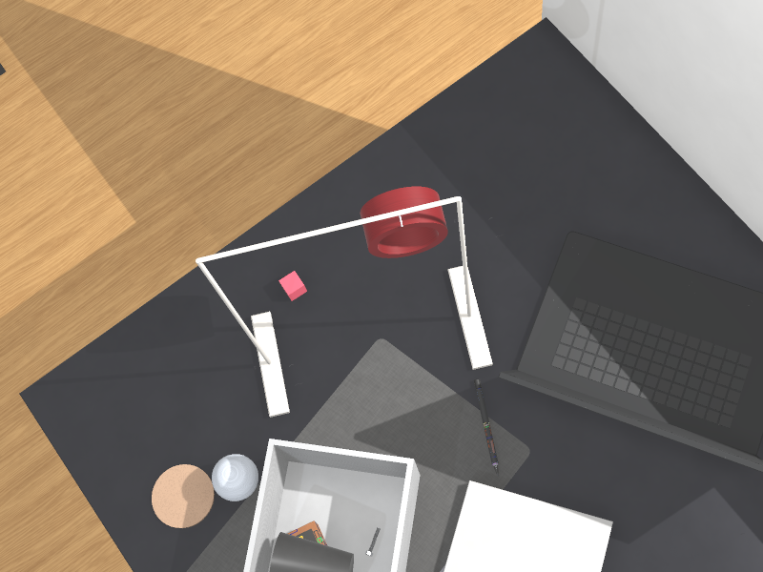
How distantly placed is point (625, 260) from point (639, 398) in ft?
0.690

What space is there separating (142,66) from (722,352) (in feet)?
5.385

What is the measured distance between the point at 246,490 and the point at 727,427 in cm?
68.2

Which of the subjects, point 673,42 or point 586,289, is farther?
point 586,289

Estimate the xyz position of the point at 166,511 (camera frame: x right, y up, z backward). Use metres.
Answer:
(-0.312, -0.327, -1.688)

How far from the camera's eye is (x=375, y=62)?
2.709 m

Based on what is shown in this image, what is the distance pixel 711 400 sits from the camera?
1655 millimetres

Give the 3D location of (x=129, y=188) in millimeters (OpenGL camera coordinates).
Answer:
(-576, 223, -2663)

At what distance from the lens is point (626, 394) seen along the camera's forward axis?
5.481 ft

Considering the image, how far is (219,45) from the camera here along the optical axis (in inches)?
108.92

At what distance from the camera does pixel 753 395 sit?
1652mm

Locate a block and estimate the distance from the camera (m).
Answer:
(293,285), 1.760 m

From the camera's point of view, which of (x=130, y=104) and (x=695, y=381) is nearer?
(x=695, y=381)

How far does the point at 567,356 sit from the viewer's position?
1.698 m

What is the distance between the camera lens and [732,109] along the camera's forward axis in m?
1.562

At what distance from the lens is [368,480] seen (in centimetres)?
167.4

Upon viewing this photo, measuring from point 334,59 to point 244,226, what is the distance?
45.7cm

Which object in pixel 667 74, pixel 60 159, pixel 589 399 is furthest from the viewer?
pixel 60 159
